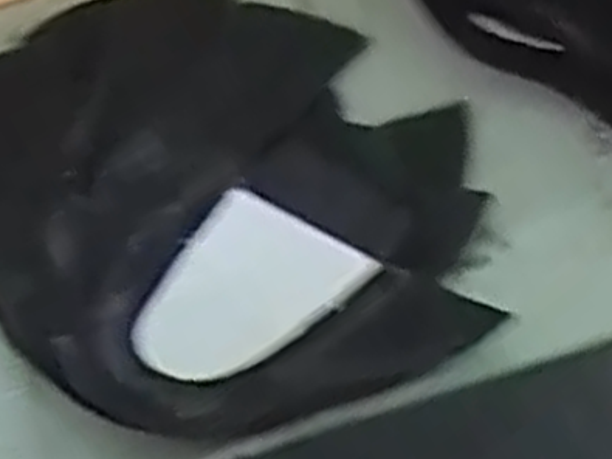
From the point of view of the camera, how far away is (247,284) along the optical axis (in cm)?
47.5

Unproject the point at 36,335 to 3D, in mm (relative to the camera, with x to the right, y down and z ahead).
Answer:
(-104, 41, 470)

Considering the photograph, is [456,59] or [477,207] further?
[456,59]

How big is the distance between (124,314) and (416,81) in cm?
18.0

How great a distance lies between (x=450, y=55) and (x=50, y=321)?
22.4 cm

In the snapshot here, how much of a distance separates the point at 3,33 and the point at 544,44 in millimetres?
271

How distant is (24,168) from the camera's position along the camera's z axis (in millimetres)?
518

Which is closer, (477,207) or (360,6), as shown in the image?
(477,207)

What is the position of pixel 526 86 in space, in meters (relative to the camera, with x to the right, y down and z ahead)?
(0.103, -0.067, 0.559)

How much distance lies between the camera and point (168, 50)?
56.8cm

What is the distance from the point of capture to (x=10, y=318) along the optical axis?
48.8 centimetres

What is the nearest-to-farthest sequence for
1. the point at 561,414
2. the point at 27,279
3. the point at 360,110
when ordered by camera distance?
the point at 561,414 → the point at 27,279 → the point at 360,110

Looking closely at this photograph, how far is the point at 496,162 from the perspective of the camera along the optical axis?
52.9 centimetres

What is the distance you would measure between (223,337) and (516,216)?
0.138 meters

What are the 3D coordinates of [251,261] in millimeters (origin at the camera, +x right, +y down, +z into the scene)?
(-22, 13, 483)

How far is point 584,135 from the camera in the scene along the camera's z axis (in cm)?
54.2

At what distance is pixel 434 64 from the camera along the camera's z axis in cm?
56.4

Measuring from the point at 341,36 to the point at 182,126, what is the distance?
99mm

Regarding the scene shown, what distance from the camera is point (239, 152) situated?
528 mm

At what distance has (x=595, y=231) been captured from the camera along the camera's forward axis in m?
0.502

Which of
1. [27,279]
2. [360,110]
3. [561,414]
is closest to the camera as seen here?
[561,414]

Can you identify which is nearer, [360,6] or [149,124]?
[149,124]

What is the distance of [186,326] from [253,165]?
0.287 feet
